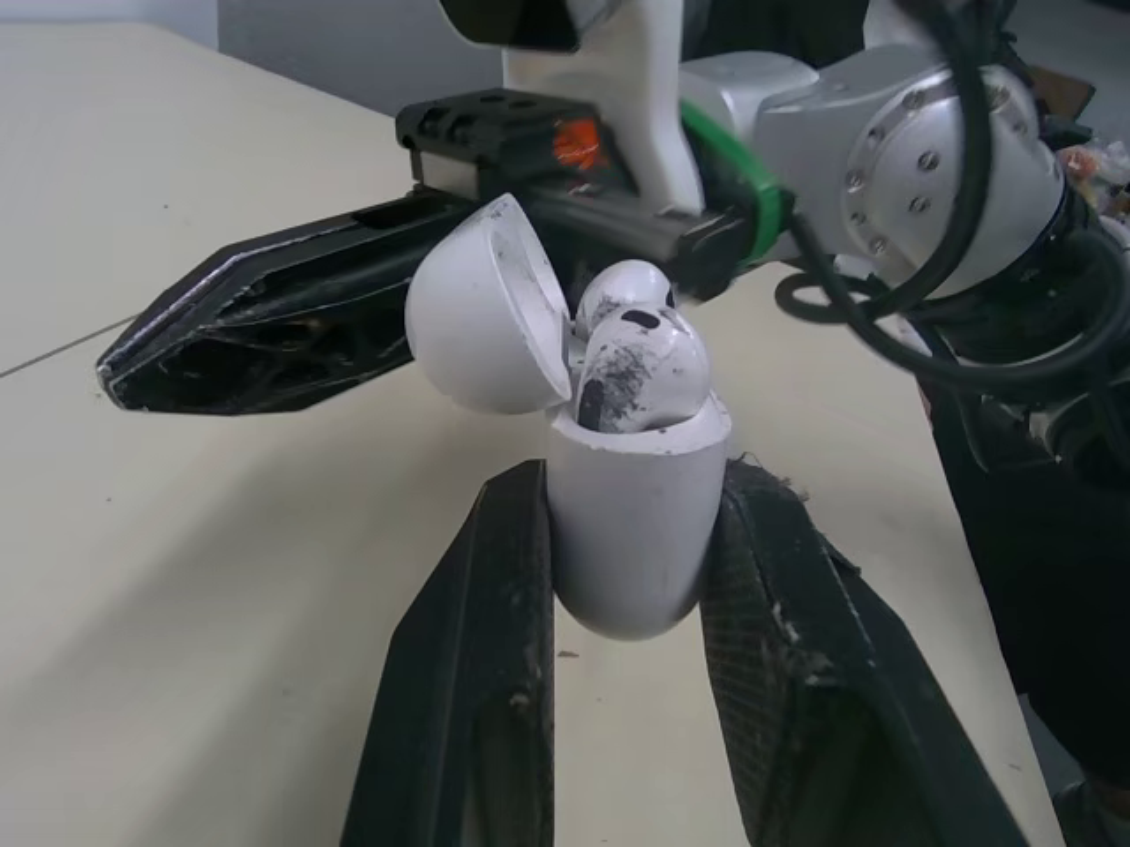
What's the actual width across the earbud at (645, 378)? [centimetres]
Around 1.3 cm
